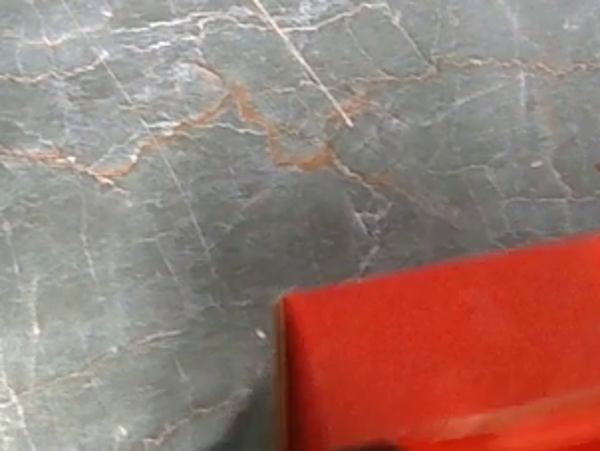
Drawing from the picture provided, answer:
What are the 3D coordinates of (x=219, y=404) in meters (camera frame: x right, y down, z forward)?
(-0.019, 0.043, 0.183)

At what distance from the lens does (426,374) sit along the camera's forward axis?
102mm

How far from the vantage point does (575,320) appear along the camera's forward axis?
0.104m

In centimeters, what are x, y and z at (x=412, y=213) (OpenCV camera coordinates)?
(2.9, -0.3, 19.9)

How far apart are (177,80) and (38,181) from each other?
41 mm

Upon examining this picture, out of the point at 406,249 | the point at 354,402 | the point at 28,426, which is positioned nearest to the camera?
the point at 354,402

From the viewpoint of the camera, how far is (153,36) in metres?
0.192

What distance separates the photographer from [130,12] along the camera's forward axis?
0.191 meters

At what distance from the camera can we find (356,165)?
19.8 cm

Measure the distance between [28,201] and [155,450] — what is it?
0.211 ft

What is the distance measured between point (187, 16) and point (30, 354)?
8.8 centimetres

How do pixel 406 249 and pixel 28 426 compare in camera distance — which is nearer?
pixel 28 426

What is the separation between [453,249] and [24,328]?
4.19 inches

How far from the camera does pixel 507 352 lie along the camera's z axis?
0.103 metres

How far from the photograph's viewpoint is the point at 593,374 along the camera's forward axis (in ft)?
0.333

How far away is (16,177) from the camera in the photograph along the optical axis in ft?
0.591

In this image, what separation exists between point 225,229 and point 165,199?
0.016 metres

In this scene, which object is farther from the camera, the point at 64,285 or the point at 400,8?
the point at 400,8

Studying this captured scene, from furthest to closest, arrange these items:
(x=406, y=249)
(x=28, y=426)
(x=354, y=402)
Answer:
(x=406, y=249)
(x=28, y=426)
(x=354, y=402)

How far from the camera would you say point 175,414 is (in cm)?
18.0

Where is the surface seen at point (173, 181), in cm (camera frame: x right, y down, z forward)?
(-3.0, -1.0, 18.8)

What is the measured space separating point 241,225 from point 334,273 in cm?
2.6

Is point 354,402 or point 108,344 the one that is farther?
point 108,344
